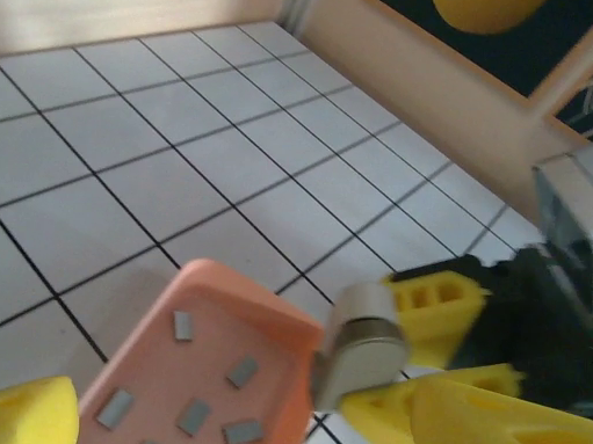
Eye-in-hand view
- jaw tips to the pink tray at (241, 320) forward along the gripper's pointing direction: 24.3 cm.
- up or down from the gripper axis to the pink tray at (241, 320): Down.
